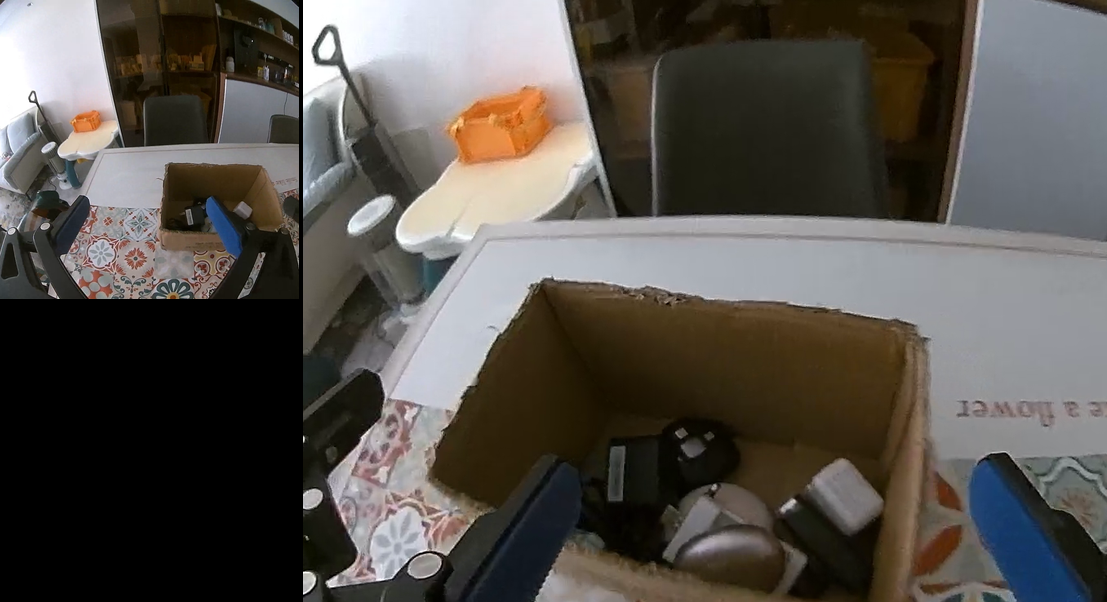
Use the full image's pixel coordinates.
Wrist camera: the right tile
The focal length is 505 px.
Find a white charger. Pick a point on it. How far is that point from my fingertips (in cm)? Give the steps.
Where the fingertips would meet: at (777, 458), depth ~ 12.9 cm
White charger: at (844, 496), depth ~ 28.9 cm
Forward = object depth - fingertip depth = 28.9 - 12.9 = 16.0 cm
Right of the fingertips ~ 4.1 cm
Down from the fingertips ~ 7.0 cm
Total distance = sqrt(forward**2 + right**2 + down**2) = sqrt(16.0**2 + 4.1**2 + 7.0**2) = 17.9 cm
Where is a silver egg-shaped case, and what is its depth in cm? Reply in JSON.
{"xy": [721, 554], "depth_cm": 25.2}
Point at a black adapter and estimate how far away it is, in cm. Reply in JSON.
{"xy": [698, 443], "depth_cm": 34.3}
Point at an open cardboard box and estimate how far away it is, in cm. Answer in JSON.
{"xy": [733, 362], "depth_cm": 30.6}
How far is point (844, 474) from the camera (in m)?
0.30
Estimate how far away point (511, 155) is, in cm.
129.6
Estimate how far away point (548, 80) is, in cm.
134.0
